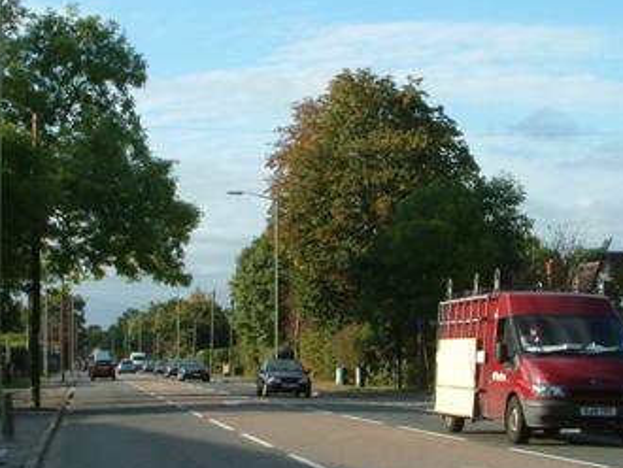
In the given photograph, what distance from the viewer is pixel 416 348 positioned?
59896mm

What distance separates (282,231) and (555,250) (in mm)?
13302

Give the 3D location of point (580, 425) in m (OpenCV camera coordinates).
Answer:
(4.38, 3.12, 19.95)

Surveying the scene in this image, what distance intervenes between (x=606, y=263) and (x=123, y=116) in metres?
30.0

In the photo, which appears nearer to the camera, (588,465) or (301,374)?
(588,465)

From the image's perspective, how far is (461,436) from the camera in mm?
23044

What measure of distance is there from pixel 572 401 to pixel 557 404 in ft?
0.88

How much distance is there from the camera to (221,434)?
24.2 meters

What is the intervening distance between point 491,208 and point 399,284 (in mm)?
6642

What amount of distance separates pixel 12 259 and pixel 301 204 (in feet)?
82.3

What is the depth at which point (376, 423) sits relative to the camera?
90.2 feet

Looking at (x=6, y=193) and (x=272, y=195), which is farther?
(x=272, y=195)

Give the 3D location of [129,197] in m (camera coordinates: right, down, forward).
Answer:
(-6.59, -1.32, 45.42)

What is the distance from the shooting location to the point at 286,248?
61.5m

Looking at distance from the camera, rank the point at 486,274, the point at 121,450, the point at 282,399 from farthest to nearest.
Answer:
the point at 486,274 > the point at 282,399 > the point at 121,450

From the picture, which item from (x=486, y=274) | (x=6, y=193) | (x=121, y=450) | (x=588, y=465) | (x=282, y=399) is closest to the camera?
(x=588, y=465)

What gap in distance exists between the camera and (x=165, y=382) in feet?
248

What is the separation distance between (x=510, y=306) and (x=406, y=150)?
124 ft

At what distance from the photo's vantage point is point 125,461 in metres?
19.0

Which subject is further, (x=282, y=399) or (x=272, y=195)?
(x=272, y=195)

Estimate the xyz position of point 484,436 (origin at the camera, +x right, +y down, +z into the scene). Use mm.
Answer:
(3252, 3821, 23166)

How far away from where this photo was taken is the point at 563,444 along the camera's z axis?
70.3 feet

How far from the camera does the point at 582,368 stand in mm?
20218
